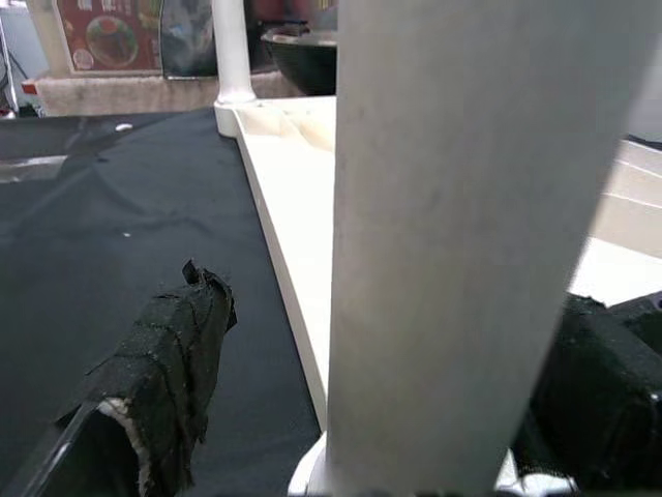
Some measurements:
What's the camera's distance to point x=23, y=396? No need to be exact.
18 centimeters or so.

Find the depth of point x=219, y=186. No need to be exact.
I'd estimate 37 centimeters.

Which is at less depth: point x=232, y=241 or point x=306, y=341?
Point x=306, y=341 sits closer.

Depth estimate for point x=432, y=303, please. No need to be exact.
6 centimeters or so.

